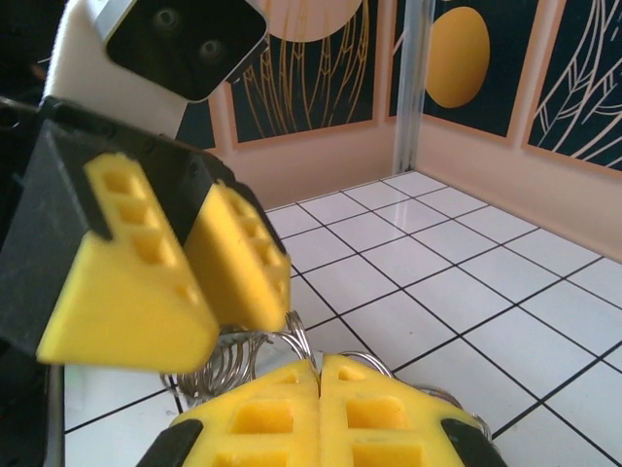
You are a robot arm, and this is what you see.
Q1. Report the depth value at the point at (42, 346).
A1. about 87mm

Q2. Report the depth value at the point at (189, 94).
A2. about 146mm

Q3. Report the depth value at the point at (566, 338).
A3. about 428mm

